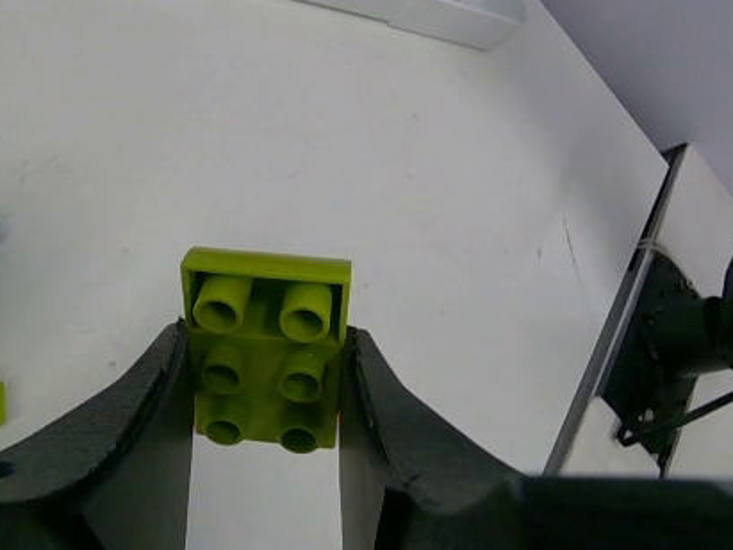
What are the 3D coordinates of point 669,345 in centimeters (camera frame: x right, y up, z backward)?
(25.7, -6.0, -62.2)

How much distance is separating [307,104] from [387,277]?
136 millimetres

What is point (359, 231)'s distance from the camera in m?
0.490

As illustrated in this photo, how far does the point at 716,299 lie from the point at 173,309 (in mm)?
453

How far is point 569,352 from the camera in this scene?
590 mm

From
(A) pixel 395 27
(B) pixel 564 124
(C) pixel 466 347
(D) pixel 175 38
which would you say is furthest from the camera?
(B) pixel 564 124

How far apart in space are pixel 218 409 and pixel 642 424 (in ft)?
1.874

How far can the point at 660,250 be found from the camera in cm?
70.8

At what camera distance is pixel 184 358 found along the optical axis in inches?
4.91

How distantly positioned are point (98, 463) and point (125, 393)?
0.095 feet

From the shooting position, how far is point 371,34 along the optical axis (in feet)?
1.845

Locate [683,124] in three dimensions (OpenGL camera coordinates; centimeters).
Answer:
(35.2, 16.9, -80.7)

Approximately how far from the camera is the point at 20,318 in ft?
1.097

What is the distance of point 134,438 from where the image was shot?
85 millimetres

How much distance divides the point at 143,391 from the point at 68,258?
0.285m

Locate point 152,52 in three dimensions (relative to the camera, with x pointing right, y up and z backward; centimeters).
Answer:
(-13.6, 14.1, -42.9)

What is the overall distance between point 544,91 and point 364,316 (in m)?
0.349

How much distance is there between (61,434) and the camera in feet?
0.284

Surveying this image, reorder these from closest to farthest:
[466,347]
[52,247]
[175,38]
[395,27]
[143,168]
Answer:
[52,247], [143,168], [175,38], [466,347], [395,27]

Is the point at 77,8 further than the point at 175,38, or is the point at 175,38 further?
the point at 175,38

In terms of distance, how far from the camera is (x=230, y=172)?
0.439 metres

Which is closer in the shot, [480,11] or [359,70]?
[359,70]
